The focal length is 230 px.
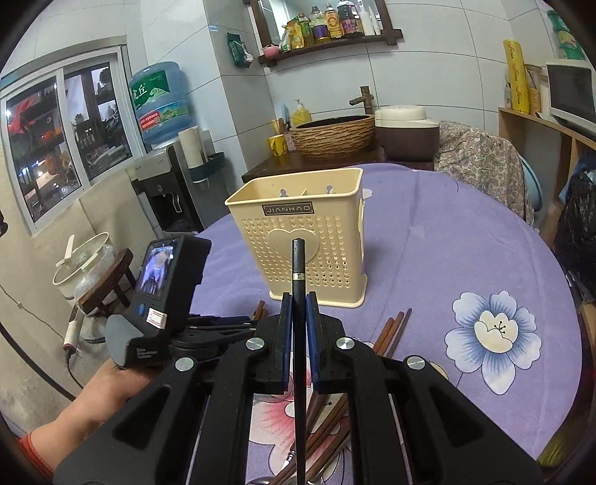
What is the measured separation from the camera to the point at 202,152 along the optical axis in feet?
2.74

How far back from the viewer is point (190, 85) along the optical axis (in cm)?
83.7

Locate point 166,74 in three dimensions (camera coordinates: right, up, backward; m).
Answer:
(-0.578, 0.731, -0.678)

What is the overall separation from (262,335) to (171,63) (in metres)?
1.17

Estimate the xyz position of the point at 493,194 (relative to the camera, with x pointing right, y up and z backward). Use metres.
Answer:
(0.706, 0.171, -0.593)

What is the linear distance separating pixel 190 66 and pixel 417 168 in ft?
3.58

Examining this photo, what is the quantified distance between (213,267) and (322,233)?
0.895 feet

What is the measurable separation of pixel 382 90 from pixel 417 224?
36.93 inches

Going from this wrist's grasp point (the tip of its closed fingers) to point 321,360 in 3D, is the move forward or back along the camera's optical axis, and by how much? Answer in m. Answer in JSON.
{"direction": "back", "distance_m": 0.059}

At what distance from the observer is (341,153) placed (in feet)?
2.71

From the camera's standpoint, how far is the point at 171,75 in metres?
0.70

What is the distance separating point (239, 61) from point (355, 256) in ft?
3.58

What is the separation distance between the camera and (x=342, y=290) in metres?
0.27

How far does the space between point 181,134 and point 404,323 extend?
3.128 feet

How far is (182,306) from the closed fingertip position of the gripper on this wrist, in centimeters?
8.9

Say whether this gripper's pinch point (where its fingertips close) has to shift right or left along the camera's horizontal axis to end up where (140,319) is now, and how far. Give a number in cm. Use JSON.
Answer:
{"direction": "left", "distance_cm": 12.4}

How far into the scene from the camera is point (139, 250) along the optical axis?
3.219 feet

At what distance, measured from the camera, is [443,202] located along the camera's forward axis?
41.2cm

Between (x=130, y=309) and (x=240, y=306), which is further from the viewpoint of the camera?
(x=240, y=306)

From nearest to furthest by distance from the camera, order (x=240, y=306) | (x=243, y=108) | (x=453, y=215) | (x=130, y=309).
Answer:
1. (x=130, y=309)
2. (x=240, y=306)
3. (x=453, y=215)
4. (x=243, y=108)

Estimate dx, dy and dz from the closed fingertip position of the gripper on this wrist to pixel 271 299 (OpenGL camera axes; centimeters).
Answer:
(-4.0, -4.6, -19.1)

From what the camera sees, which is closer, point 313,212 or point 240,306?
point 313,212

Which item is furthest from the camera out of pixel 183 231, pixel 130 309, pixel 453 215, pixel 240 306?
pixel 183 231

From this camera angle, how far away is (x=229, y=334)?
0.17 m

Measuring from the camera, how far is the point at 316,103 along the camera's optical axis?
1091mm

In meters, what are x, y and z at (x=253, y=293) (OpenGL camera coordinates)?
(-0.067, -0.079, -0.336)

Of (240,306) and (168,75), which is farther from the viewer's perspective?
(168,75)
